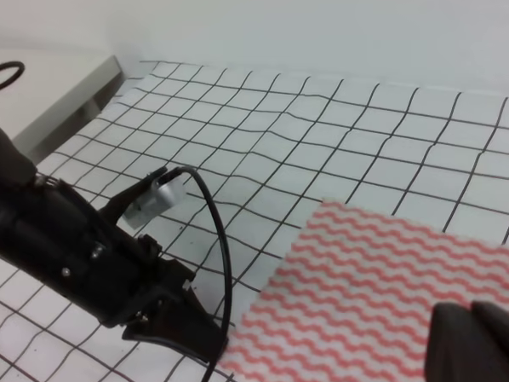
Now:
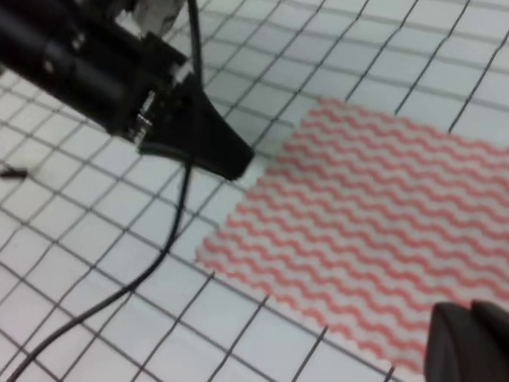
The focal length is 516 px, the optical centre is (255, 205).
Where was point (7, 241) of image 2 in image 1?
[27, 349]
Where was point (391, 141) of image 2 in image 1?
[391, 240]
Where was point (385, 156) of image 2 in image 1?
[387, 254]
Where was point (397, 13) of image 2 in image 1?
[385, 125]
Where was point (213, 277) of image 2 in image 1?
[231, 379]
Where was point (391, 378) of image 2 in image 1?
out of view
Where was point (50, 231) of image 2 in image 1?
[70, 337]
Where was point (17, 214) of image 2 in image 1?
[37, 322]
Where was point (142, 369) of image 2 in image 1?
out of view
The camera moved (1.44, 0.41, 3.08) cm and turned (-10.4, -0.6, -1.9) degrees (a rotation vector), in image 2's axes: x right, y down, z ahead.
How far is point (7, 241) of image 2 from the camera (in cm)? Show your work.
In image 1: (27, 349)
Lens distortion: small
Without the rotation = (27, 349) rotated by (10.4, 0.6, 1.9) degrees = (38, 244)
Shift in x = 38 - 7 = 31 px
Pixels from centre = 38 - 255 = -217 px
Depth = (focal length × move right - pixels from centre × move ahead) / shift = (516 × 1.44 - (-217) × 3.08) / 31 = (743.04 - (-668.36)) / 31 = 1411.4 / 31 = 45.5 cm
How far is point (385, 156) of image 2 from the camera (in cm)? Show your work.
In image 1: (387, 254)
Lens distortion: small
Without the rotation = (387, 254) rotated by (10.4, 0.6, 1.9) degrees = (392, 165)
Shift in y = 165 - 156 = 9 px, too small to triangulate
Depth by eye ≈ 41.0 cm
